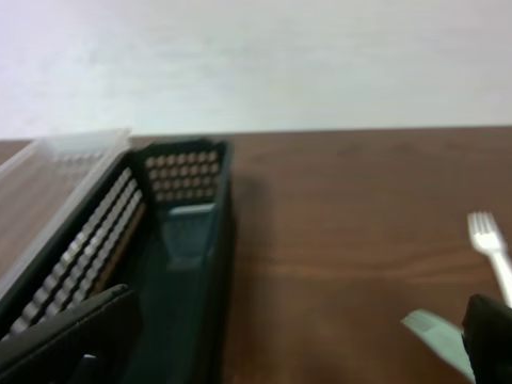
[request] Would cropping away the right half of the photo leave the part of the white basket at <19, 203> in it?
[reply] yes
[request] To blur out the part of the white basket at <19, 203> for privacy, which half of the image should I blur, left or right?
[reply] left
